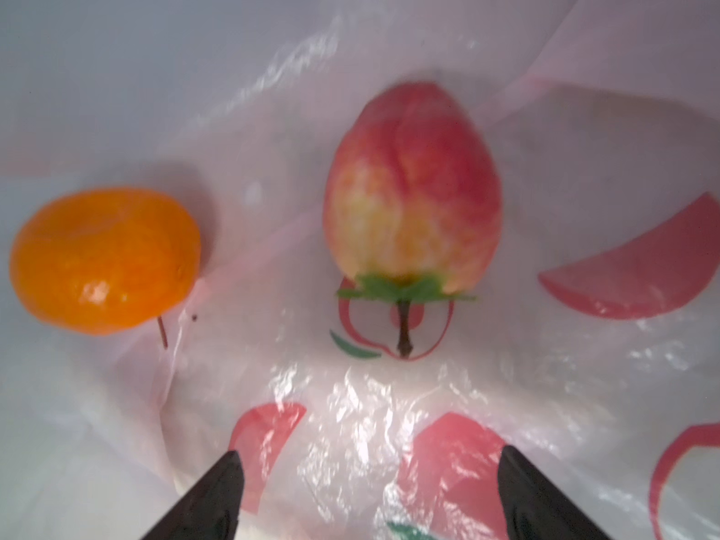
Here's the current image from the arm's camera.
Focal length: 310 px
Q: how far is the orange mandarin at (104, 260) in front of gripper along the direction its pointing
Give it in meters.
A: The approach depth from the fingertips to the orange mandarin at (104, 260) is about 0.042 m.
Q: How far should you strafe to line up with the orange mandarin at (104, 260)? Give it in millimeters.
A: Lining my fingers up with the orange mandarin at (104, 260) takes a sideways move of 96 mm to the left.
